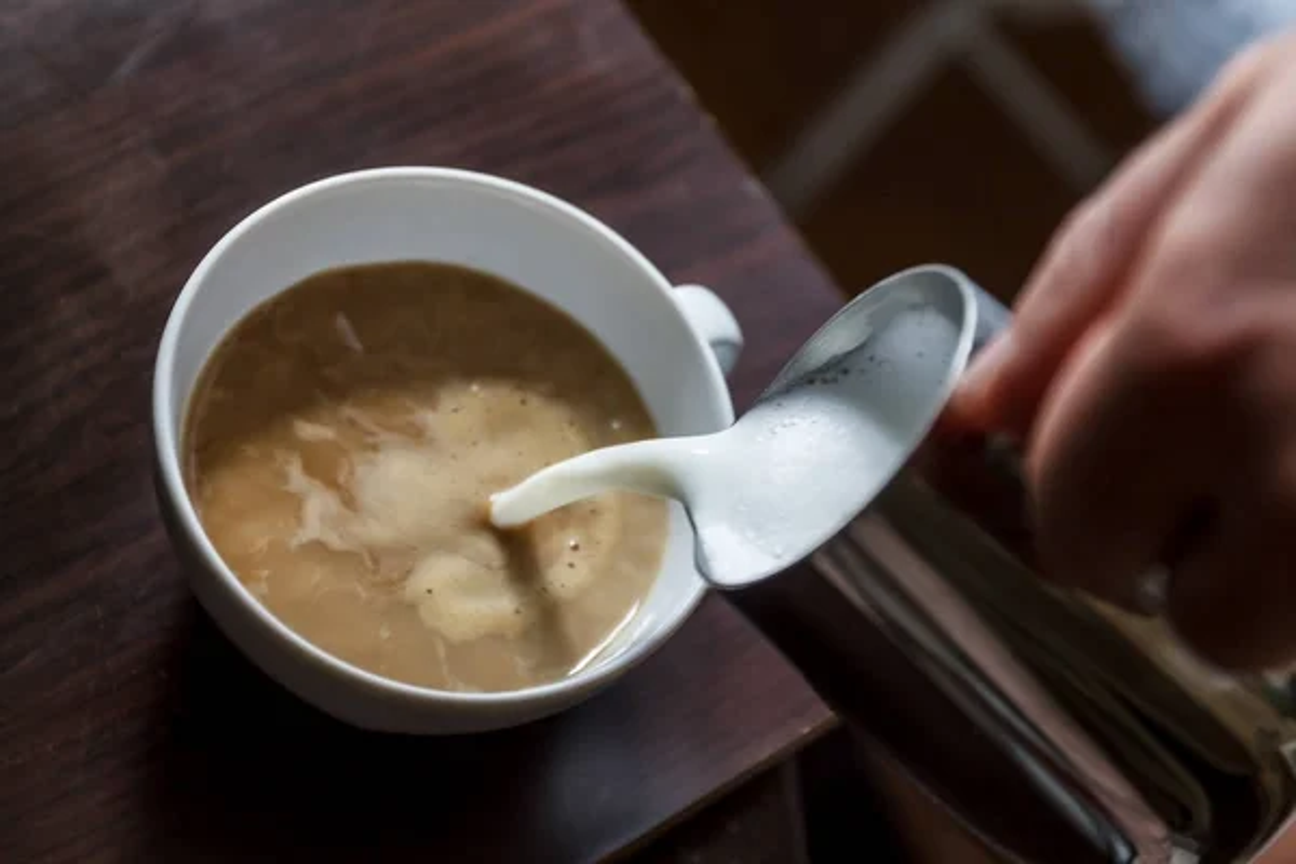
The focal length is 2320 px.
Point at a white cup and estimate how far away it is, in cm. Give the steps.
Pixel: (500, 247)
Edge pixels: (275, 675), (560, 204)
Size in the image = √((560 - 275)² + (675 - 204)²) = 551 px
True size ≈ 10.0 cm
Distance = focal length × true size / size in the image = 2320 × 10.0 / 551 = 42.1 cm
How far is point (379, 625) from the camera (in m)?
0.397
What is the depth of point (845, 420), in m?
0.357
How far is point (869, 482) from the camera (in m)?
0.339
